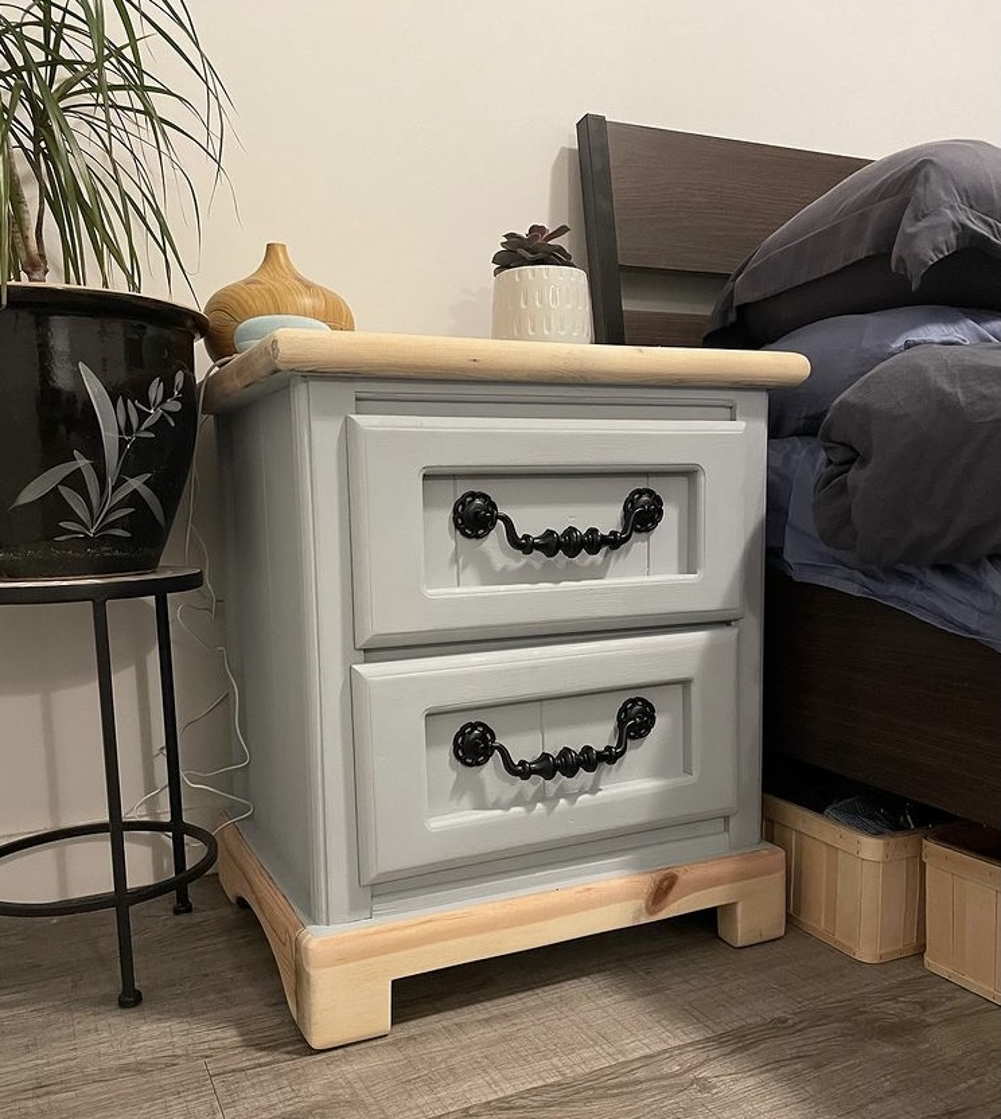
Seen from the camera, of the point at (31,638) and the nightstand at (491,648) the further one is the point at (31,638).
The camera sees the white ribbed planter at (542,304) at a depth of 1.5 m.
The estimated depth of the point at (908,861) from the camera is 1.4 m.
